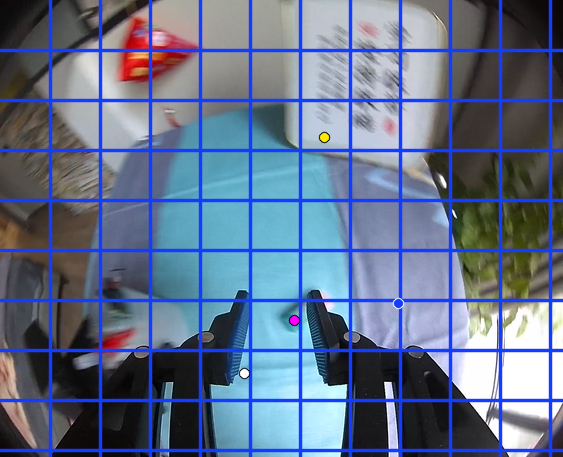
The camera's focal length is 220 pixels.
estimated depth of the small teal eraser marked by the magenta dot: 210 mm.
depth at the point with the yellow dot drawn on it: 267 mm.
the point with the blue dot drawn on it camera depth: 202 mm.
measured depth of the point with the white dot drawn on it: 200 mm.
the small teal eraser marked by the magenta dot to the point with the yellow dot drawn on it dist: 232 mm.
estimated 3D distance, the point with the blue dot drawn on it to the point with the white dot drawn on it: 182 mm.
